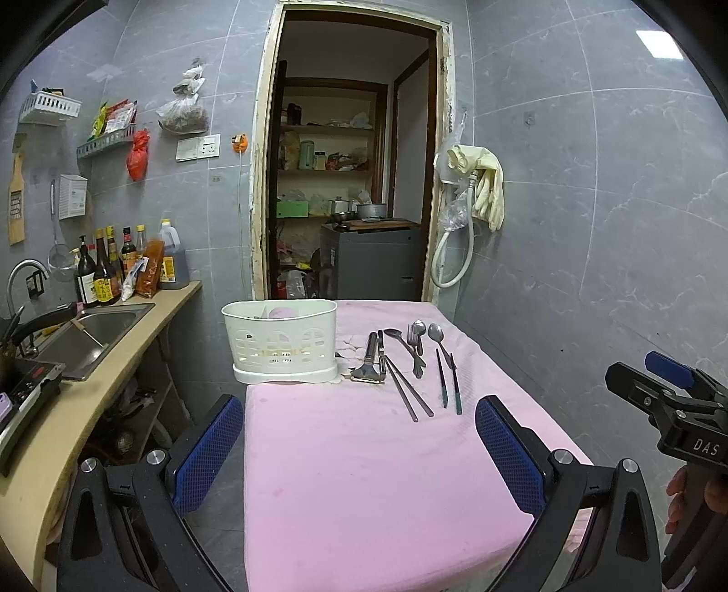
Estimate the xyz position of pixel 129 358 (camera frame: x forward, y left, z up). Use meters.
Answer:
(0.438, 0.486, -0.086)

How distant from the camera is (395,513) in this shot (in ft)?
0.811

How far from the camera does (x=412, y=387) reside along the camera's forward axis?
0.462m

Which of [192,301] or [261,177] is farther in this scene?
[192,301]

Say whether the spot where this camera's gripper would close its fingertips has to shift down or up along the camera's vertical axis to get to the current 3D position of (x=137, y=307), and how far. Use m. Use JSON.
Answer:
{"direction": "up", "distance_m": 0.068}

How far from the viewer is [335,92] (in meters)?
1.724

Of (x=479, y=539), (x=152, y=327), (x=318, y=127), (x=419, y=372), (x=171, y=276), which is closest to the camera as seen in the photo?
(x=479, y=539)

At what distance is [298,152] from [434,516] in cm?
231.6

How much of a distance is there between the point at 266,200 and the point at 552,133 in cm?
102.9

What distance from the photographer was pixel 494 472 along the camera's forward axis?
292 mm

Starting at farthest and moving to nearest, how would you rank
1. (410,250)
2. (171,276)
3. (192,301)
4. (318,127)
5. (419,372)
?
(318,127)
(410,250)
(192,301)
(171,276)
(419,372)

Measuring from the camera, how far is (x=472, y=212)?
0.878 metres

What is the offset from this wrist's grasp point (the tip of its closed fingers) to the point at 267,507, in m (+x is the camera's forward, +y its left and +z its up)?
(0.111, 0.101, -0.170)

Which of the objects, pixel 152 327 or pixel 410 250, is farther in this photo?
pixel 410 250

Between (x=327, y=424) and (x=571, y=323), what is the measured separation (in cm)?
66.8

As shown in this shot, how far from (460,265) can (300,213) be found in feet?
4.400

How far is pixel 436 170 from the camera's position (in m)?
0.929

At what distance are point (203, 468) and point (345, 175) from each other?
2.375m

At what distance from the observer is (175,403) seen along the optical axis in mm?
963

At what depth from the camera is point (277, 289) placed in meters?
1.836

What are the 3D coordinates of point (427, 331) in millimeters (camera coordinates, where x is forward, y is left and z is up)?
(666, -161, -33)

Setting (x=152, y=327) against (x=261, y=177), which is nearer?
(x=152, y=327)

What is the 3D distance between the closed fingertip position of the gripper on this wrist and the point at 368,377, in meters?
0.359

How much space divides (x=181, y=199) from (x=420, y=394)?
3.227 feet

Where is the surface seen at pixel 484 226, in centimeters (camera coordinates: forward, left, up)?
(94.7, -46.9, 34.4)

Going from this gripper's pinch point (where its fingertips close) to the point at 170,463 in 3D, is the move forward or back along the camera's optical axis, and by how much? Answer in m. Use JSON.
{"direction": "back", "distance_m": 0.070}

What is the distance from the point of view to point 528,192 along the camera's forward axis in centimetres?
69.8
